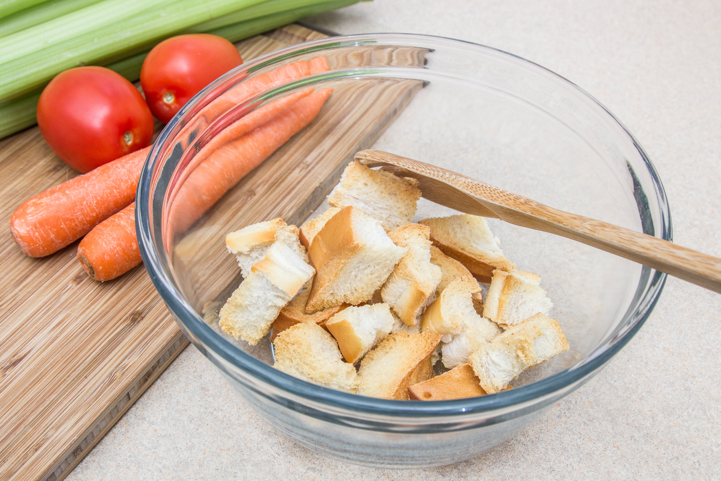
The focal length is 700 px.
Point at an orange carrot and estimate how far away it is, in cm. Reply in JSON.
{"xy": [197, 188], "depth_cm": 34.6}
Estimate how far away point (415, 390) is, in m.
0.294
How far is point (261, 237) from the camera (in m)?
0.334
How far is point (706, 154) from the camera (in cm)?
45.2
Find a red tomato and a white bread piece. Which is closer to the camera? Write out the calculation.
Red tomato: at (92, 117), depth ≈ 39.8 cm
White bread piece: at (350, 259), depth ≈ 31.6 cm
Compare the depths: 31.6 < 39.8
Closer to the camera: white bread piece
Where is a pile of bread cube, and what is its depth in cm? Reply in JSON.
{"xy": [389, 296], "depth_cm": 33.8}
